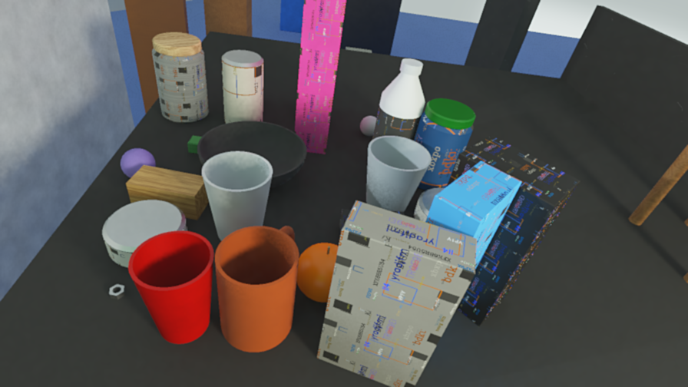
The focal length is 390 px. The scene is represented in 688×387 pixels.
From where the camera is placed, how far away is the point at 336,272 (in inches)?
11.86

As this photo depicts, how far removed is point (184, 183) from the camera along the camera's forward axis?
0.495 m

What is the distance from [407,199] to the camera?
54.8 centimetres

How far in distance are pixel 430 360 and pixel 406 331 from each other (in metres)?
0.107

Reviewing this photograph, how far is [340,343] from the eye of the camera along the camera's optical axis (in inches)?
13.95

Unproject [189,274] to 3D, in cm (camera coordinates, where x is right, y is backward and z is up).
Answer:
(-15.2, -38.3, -8.0)

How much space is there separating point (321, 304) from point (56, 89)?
803 millimetres

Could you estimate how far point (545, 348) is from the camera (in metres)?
0.428

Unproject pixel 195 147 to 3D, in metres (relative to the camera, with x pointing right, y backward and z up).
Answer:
(-0.231, -0.607, 0.072)

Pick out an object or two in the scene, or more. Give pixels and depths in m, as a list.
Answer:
- bowl (259, 143): 0.631 m
- can (139, 226): 0.434 m
- mug (262, 305): 0.332 m
- cup (392, 180): 0.514 m

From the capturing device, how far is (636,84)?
0.911 m

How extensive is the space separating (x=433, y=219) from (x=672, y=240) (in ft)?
1.782

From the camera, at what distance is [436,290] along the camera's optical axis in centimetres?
27.9

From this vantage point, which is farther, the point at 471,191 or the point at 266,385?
the point at 266,385

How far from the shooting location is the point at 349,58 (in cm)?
104.9

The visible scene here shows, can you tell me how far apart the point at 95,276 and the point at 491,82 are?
1.007 metres

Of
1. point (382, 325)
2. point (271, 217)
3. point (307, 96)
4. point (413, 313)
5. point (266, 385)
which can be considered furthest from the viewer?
point (307, 96)

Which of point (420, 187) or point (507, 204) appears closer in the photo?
point (507, 204)
